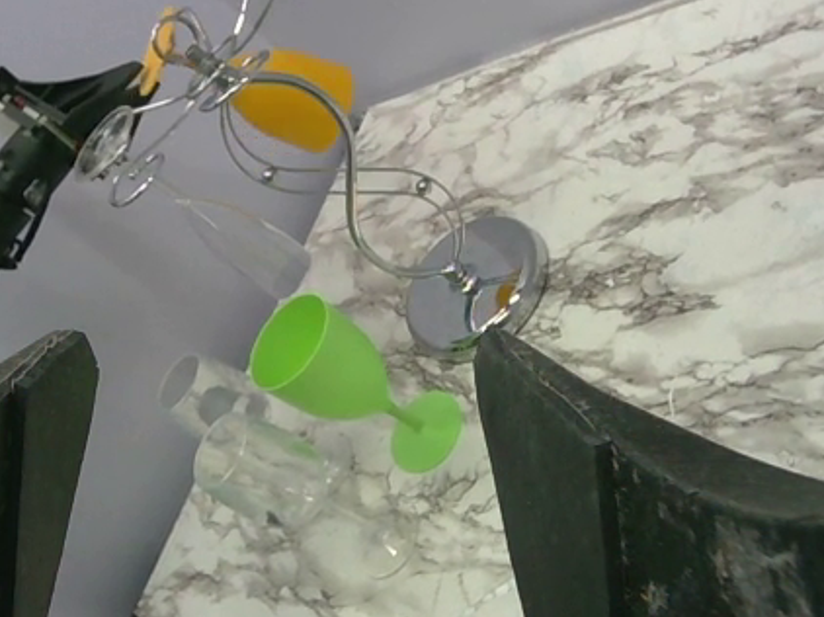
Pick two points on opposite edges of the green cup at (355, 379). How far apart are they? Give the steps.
Actual size ≈ 18.5 cm
Edges: (265, 328), (458, 438)
Size in pixels = √((458 - 265)² + (438 - 328)²) = 222 px
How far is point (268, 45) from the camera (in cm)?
106.3
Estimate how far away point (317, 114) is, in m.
0.66
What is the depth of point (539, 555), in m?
0.11
